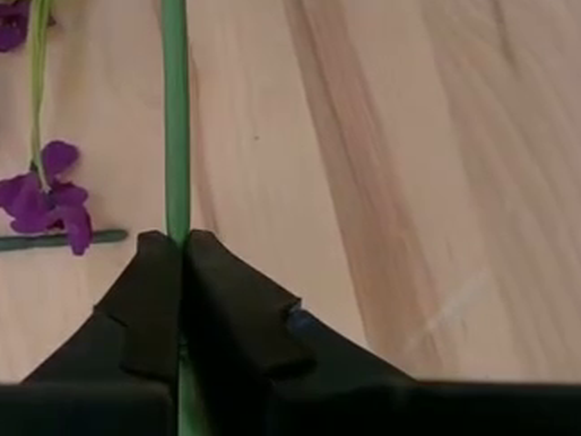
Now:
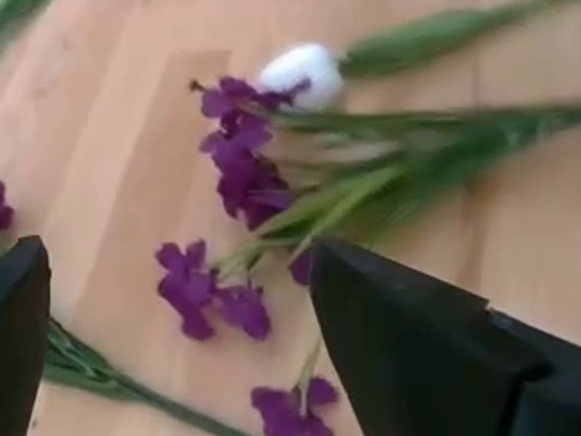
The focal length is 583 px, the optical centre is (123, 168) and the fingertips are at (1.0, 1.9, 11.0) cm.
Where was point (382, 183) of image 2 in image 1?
out of view
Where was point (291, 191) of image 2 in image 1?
out of view
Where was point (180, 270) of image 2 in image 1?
out of view
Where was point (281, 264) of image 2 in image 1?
out of view
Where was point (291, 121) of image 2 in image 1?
out of view
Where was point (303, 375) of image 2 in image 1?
[35, 148]
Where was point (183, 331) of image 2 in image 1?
out of view
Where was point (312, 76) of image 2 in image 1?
out of view
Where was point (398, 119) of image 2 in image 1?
out of view
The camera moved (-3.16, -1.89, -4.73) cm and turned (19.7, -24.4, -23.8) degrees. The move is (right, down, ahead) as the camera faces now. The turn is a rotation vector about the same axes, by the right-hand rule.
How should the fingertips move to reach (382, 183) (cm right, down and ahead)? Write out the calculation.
Match in image 1: out of view, so can't triangulate
Depth by eye: about 26.3 cm
Right of the camera = (x - centre x) * depth / focal length = (382 - 123) * 26.3 / 583 = 11.7 cm
Down from the camera = (y - centre y) * depth / focal length = (183 - 168) * 26.3 / 583 = 0.7 cm
Offset = (right, down, depth) - fingertips = (11.7, 0.7, 26.3) - (1.0, 1.9, 11.0) = (10.7, -1.2, 15.3) cm
Between the fingers? no
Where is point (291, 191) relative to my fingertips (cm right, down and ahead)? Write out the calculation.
Match in image 1: out of view, so can't triangulate
Depth by eye: about 29.0 cm
Right of the camera = (x - centre x) * depth / focal length = (291 - 123) * 29.0 / 583 = 8.4 cm
Down from the camera = (y - centre y) * depth / focal length = (191 - 168) * 29.0 / 583 = 1.1 cm
Offset = (right, down, depth) - fingertips = (8.4, 1.1, 29.0) - (1.0, 1.9, 11.0) = (7.4, -0.8, 18.0) cm
Between the fingers? no
